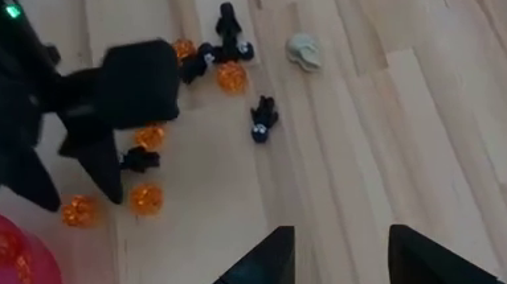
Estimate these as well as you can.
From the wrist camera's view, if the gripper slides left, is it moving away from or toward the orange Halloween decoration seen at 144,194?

toward

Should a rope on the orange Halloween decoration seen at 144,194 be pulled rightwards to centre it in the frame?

yes

